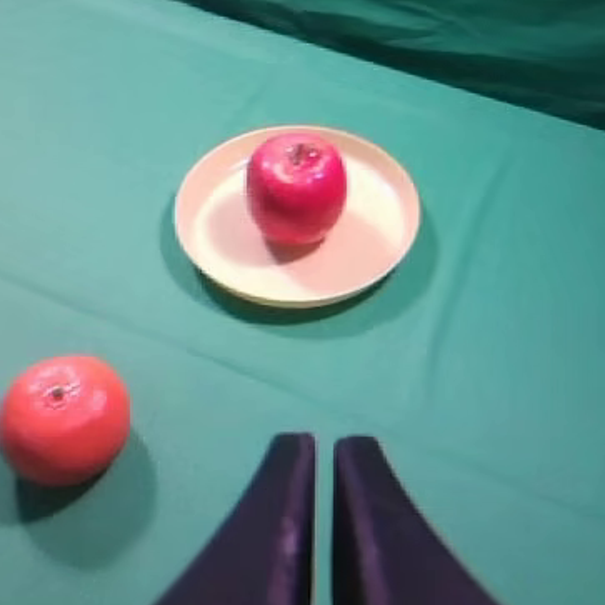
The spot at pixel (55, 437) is 5.1 cm above the work surface.
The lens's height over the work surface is 47.0 cm.
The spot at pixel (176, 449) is 0.0 cm above the work surface.
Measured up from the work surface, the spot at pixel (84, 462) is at 3.4 cm.
